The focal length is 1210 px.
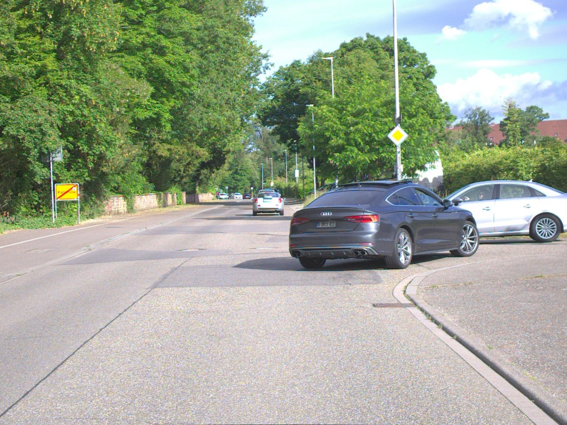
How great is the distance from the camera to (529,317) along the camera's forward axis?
12.9 m

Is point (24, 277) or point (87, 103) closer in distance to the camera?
point (24, 277)

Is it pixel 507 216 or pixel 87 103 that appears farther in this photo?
pixel 87 103

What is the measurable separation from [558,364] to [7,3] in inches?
1627

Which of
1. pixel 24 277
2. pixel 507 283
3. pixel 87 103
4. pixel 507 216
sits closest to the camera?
pixel 507 283

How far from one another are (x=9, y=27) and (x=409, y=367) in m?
39.4

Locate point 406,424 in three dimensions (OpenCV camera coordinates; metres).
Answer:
(0.78, 1.33, 7.72)

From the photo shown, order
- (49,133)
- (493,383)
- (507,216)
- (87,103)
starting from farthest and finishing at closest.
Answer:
1. (87,103)
2. (49,133)
3. (507,216)
4. (493,383)

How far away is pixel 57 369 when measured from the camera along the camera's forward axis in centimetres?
1019

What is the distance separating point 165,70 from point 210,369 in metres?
58.0

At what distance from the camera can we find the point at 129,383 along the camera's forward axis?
30.5 feet

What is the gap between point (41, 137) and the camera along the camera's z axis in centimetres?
4536

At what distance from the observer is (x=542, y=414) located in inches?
319

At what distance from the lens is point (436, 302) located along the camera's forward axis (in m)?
15.3

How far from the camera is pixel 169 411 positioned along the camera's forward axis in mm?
8214

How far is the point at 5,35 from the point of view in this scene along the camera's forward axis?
46.5 meters

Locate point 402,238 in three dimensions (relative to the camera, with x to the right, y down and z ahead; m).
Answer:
(1.87, 0.40, 19.07)

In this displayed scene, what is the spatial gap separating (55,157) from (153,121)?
26.9 meters

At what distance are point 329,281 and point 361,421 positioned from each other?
1015cm

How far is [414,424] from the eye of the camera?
25.1 feet

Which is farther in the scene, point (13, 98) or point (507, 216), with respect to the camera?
point (13, 98)

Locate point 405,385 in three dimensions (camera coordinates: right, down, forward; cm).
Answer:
(92, 129, 916)

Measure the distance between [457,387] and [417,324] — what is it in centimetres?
433
